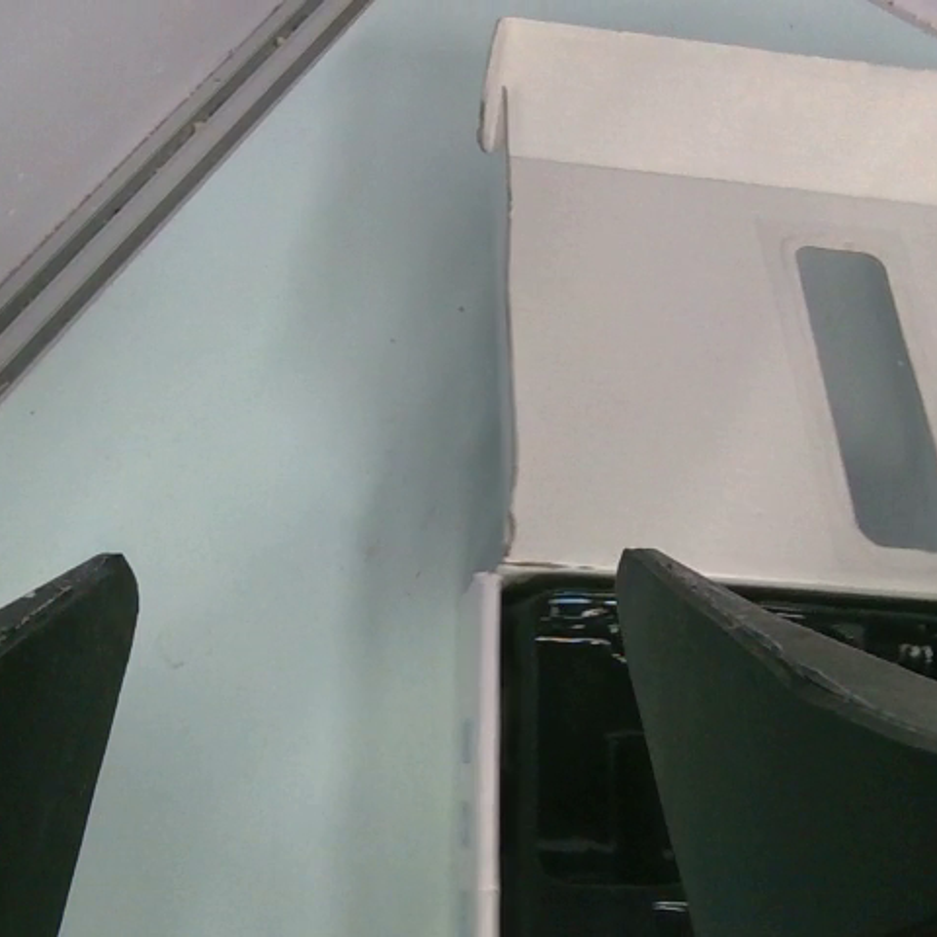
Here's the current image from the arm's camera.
Along the gripper's pointing direction, the white box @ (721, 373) lies ahead of the fingertips by 17.7 cm.
The lateral offset of the white box from the gripper fingertips is 14.5 cm to the right.
